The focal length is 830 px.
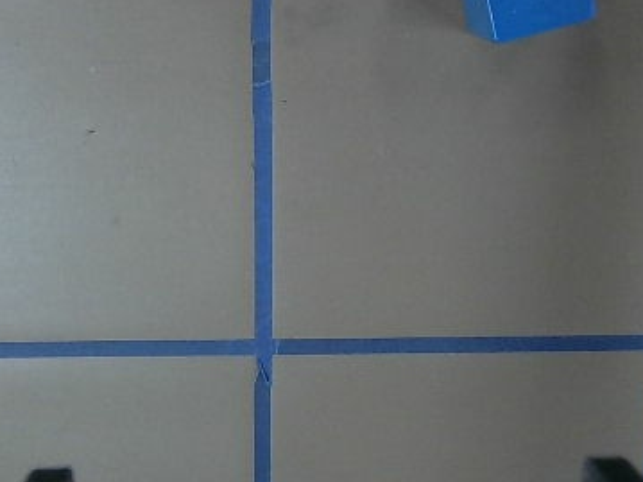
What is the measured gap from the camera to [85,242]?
0.463 meters

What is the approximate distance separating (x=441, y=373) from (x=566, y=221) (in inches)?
4.51

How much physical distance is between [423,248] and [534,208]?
0.065m

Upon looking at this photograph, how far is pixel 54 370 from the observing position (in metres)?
0.488

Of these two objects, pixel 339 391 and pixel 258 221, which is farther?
pixel 339 391

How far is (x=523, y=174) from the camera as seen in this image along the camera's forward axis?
0.468 meters

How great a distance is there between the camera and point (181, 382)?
0.496 meters

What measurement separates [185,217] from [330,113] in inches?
3.91

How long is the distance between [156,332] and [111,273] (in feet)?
0.145

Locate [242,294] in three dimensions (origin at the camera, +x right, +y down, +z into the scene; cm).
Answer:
(-4.5, 3.1, 48.0)

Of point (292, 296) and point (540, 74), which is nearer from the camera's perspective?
point (540, 74)

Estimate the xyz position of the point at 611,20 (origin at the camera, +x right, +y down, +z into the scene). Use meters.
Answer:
(0.152, -0.116, 0.443)

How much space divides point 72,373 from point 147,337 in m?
0.051

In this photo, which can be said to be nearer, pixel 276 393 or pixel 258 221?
pixel 258 221

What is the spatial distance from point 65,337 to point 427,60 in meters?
0.259

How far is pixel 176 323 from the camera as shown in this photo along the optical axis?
0.483m

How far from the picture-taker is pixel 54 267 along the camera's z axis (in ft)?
1.531

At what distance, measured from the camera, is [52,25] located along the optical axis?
1.386ft

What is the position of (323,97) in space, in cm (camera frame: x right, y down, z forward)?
(0.1, -7.7, 44.6)

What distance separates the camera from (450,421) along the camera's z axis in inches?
20.32

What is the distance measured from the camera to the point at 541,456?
1.732ft
